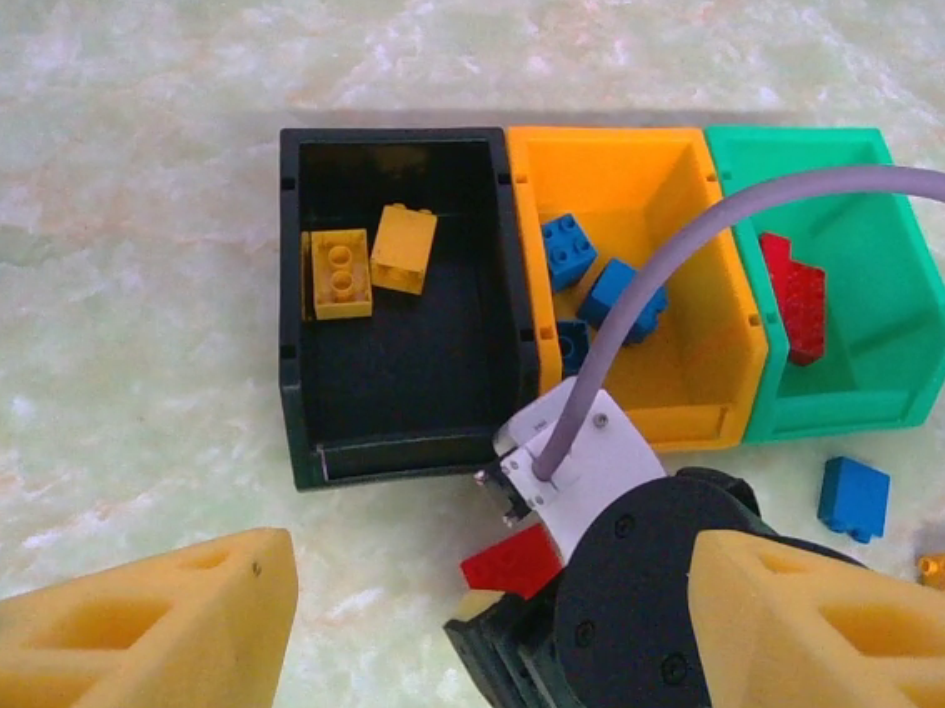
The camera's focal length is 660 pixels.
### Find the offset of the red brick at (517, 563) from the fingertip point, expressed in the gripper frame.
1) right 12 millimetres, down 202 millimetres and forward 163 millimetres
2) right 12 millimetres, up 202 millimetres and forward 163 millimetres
1)

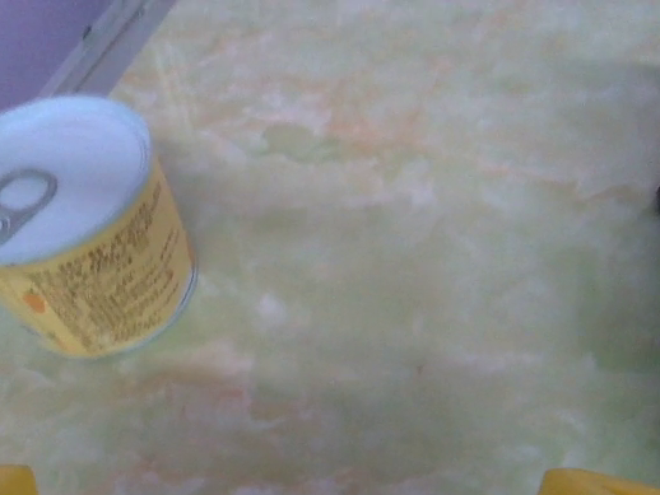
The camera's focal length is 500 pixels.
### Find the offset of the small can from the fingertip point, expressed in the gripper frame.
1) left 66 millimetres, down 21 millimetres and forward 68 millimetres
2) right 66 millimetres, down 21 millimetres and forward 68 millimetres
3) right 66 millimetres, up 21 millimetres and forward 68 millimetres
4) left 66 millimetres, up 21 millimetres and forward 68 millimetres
4)

